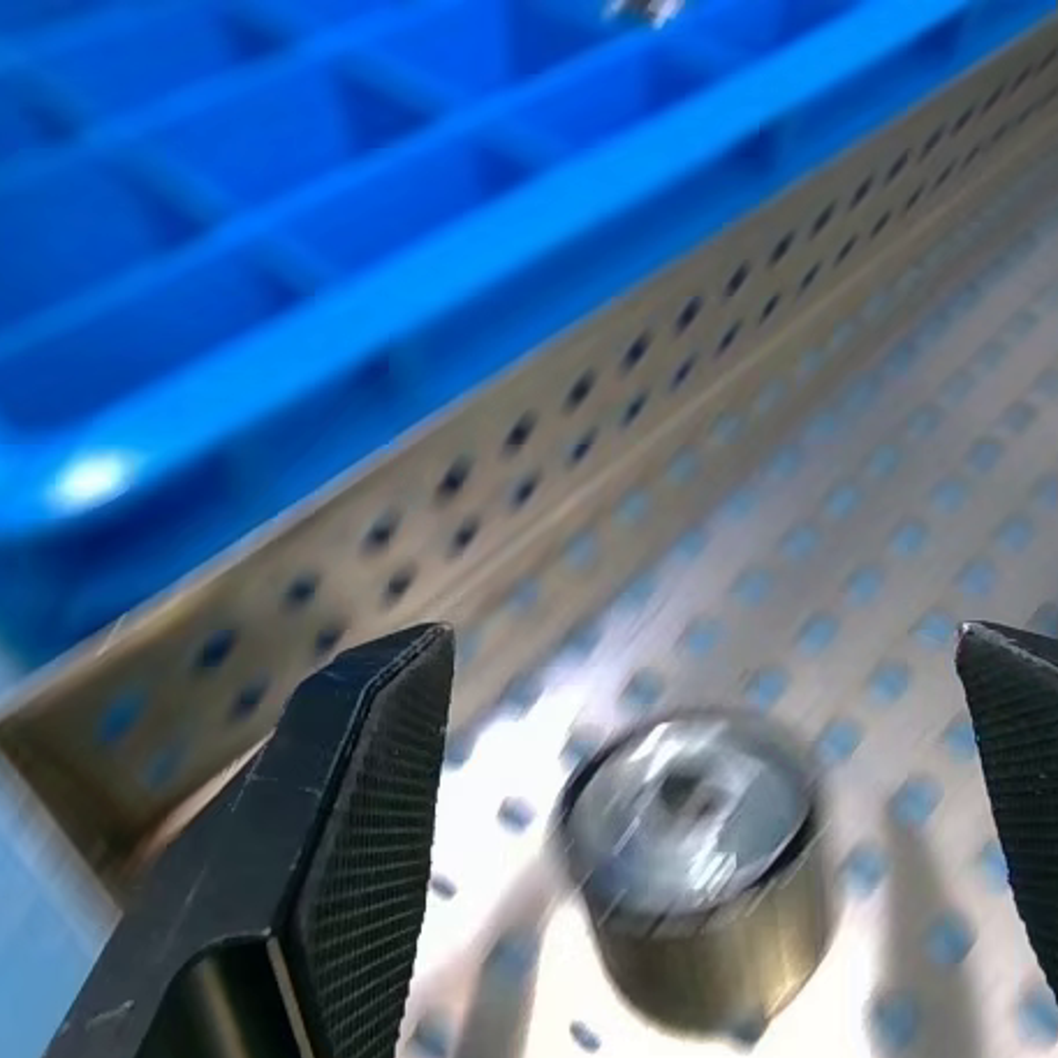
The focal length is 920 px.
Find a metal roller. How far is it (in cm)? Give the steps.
Location: (691, 823)
Edges: (675, 715), (715, 1030)
Size in the image = √((715 − 675)² + (1030 − 715)²) = 318 px
Real size ≈ 4.4 cm
Distance from the camera = focal length × real size / size in the image = 920 × 4.4 / 318 = 12.7 cm
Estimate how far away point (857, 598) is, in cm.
17.4
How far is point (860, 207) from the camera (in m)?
0.21
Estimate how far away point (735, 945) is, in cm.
12.2
